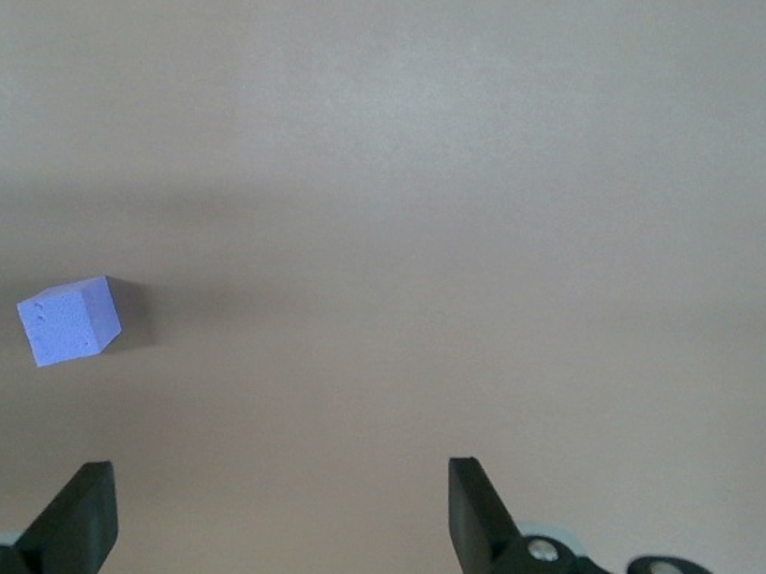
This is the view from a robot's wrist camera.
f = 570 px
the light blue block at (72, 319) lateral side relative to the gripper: Left.
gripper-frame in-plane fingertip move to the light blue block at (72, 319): Left: 20.4 centimetres, then down: 3.1 centimetres.
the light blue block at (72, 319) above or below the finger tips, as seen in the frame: Above.
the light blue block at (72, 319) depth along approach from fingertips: 33.2 centimetres.
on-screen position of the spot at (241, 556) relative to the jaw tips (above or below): Below.
